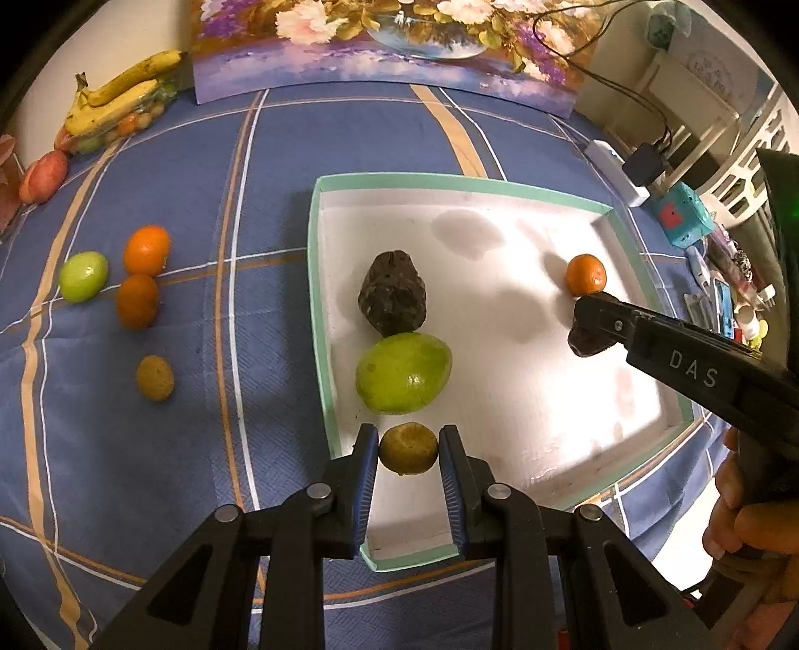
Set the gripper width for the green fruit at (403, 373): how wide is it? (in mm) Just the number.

45

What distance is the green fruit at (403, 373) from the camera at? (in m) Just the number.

0.14

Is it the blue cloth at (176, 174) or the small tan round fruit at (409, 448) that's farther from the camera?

blue cloth

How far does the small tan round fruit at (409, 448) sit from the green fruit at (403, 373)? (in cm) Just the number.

4

